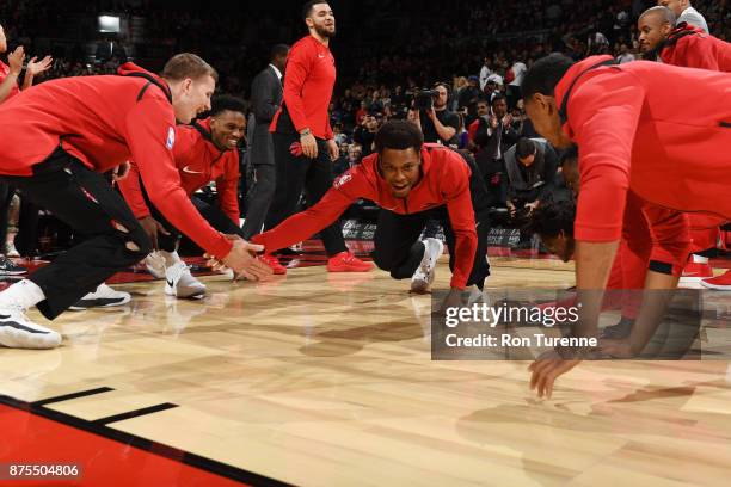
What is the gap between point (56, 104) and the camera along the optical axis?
2781 millimetres

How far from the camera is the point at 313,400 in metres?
2.05

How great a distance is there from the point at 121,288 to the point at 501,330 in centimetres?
304

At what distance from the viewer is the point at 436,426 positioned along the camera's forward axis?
1.81 m

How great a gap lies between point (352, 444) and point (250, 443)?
0.79 ft

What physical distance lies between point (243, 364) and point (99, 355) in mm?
551

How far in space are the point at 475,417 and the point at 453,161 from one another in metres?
1.72

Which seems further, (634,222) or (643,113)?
(634,222)

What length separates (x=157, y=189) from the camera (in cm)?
256

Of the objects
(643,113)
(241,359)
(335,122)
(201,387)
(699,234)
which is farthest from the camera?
(335,122)

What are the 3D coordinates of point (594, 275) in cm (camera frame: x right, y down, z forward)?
(51, 7, 157)

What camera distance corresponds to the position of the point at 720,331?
10.3ft

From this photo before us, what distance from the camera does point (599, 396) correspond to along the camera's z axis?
2.10 m

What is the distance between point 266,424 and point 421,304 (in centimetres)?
210

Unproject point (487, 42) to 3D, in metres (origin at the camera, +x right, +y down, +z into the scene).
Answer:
(2.68, -4.41, 15.59)

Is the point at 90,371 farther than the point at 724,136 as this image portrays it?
Yes

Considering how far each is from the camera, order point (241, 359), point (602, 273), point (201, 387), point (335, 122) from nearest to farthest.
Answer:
point (602, 273), point (201, 387), point (241, 359), point (335, 122)

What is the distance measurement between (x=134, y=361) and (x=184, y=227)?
505 mm

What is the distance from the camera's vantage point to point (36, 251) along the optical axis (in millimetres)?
6406

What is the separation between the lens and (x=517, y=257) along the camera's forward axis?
640 centimetres

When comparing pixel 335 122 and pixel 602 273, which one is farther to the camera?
pixel 335 122

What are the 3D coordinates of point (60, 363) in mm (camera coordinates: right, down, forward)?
(-1054, 414, 2457)

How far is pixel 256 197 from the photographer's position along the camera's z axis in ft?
18.0
